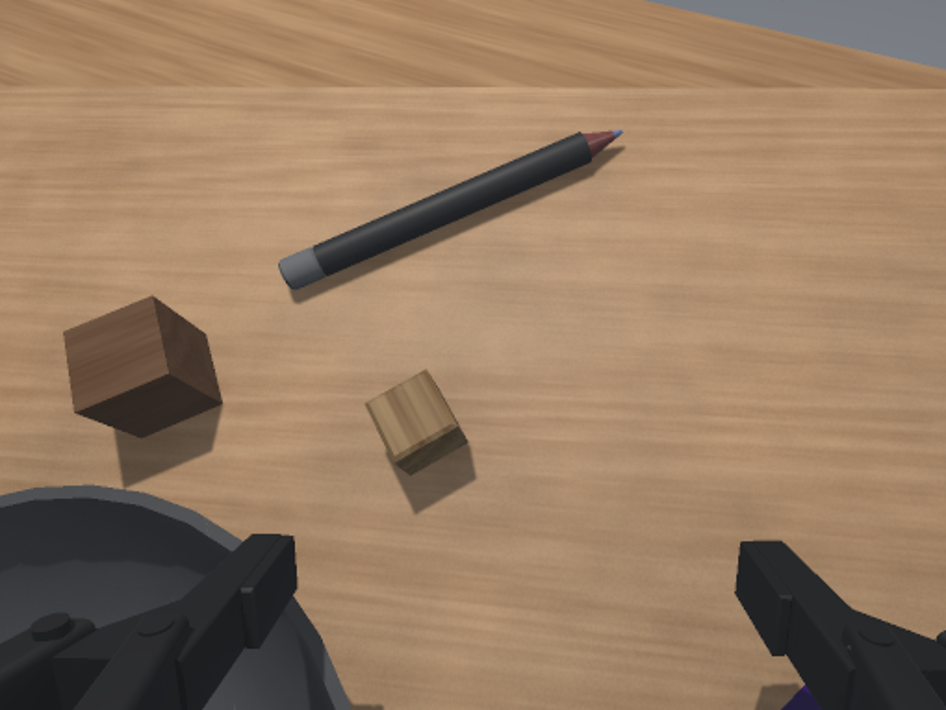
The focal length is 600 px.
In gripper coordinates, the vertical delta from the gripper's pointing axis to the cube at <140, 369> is 3 centimeters up.
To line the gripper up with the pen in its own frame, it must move 7 centimeters up.
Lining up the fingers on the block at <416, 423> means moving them 3 centimeters left and 2 centimeters up.
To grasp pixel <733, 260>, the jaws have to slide right.
